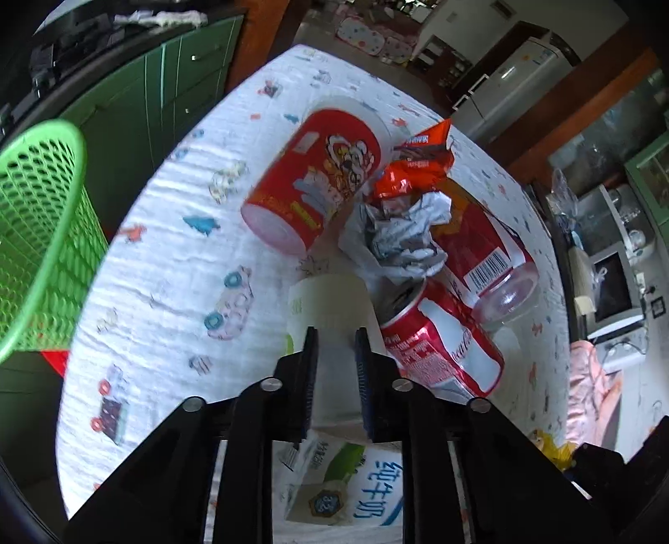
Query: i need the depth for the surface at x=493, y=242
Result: Depth: 6.3 in.
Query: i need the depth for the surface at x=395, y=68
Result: Depth: 108.8 in.
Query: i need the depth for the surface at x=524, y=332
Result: Depth: 12.3 in.
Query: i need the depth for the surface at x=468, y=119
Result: Depth: 59.0 in.
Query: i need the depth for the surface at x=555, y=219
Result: Depth: 29.1 in.
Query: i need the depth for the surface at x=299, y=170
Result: Depth: 6.2 in.
